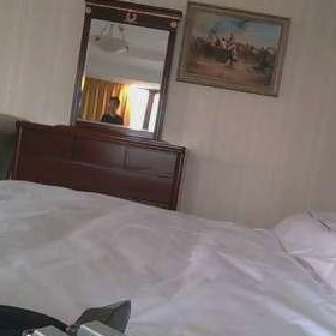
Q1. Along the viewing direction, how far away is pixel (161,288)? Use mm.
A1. I'd say 737mm.

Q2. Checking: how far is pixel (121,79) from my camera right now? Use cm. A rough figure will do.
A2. Close to 374cm.

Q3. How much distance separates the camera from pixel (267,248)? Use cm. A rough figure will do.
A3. Its depth is about 112cm.

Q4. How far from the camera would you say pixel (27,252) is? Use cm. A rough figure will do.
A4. That's 83cm.

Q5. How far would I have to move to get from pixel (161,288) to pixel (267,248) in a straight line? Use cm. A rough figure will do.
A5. Straight line: 46cm.

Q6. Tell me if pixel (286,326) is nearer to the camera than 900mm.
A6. yes

